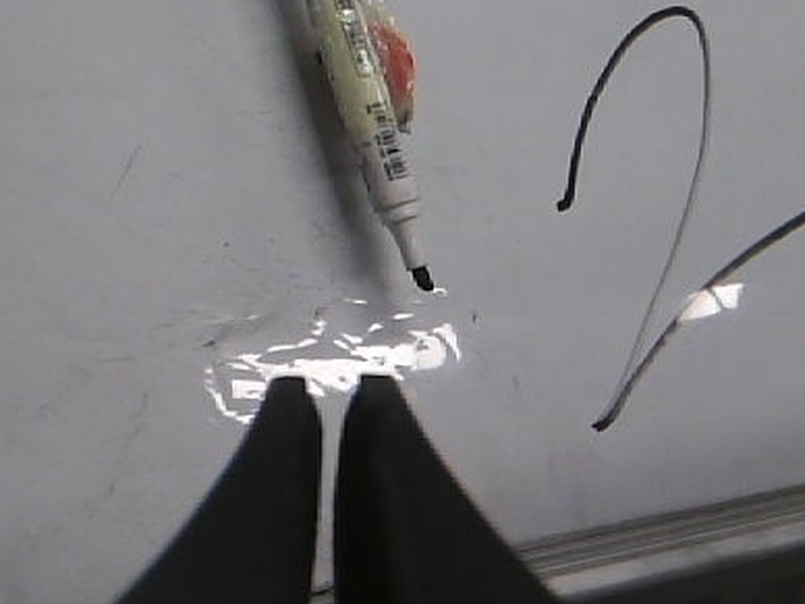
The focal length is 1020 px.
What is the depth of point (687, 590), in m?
0.320
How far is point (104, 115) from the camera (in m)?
0.300
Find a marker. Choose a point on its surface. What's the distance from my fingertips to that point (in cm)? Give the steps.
Where the fingertips would meet: pixel (331, 448), depth ≈ 11.6 cm
Marker: pixel (337, 13), depth ≈ 30.4 cm
Forward = object depth - fingertip depth = 30.4 - 11.6 = 18.8 cm
Right of the fingertips ≈ 0.1 cm
Down from the fingertips ≈ -7.6 cm
Straight-line distance = √(forward² + right² + down²) = √(18.8² + 0.1² + (-7.6)²) = 20.3 cm
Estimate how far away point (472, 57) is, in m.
0.338
